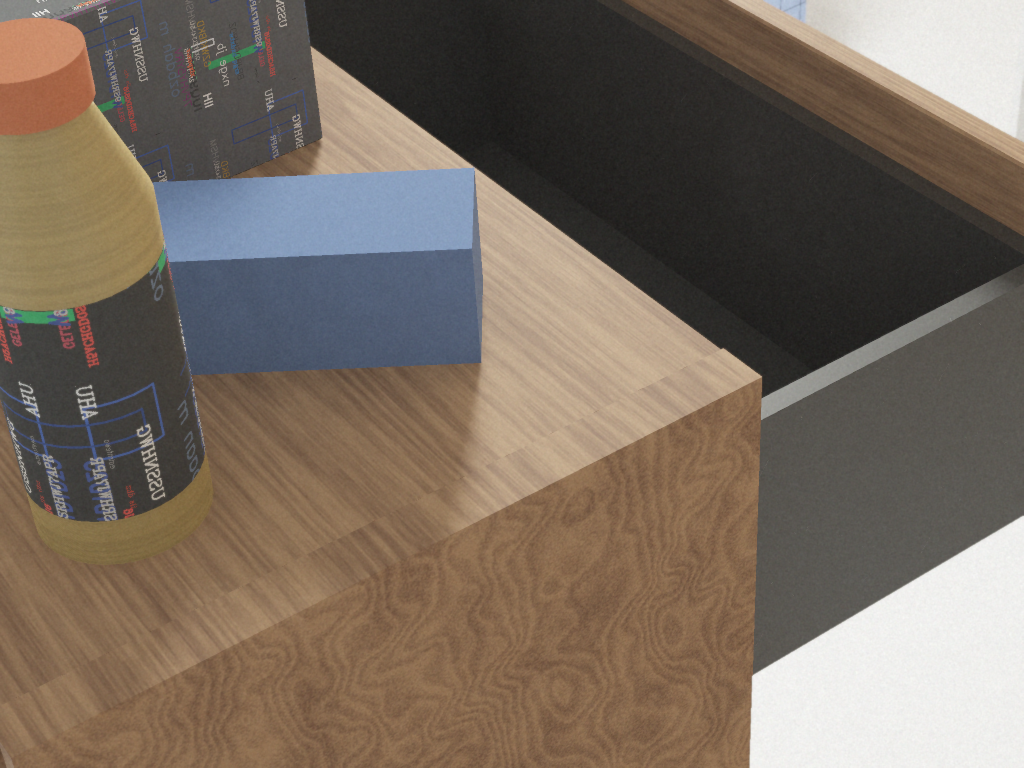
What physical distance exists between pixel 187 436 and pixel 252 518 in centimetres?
3.1

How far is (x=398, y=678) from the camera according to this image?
0.524m

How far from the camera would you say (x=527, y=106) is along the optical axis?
36.03 inches

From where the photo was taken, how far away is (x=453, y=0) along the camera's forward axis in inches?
35.45

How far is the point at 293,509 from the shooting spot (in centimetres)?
51.9

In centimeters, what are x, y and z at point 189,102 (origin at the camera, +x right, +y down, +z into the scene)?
(-10.2, -8.9, 62.4)

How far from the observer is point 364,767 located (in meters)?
0.534

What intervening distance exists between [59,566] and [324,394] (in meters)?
0.092

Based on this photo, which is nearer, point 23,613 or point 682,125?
point 23,613

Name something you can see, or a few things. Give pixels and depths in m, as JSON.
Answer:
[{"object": "bottle", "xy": [89, 318], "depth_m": 0.459}]

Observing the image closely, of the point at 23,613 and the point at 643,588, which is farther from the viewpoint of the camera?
the point at 643,588

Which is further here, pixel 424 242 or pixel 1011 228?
pixel 1011 228

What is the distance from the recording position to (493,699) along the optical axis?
55.3 cm

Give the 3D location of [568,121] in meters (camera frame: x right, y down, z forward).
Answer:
(0.026, -0.119, 0.889)

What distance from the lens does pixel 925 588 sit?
8.157ft

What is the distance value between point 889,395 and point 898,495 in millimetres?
49

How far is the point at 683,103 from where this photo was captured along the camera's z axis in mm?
806

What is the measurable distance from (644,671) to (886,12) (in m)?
3.243
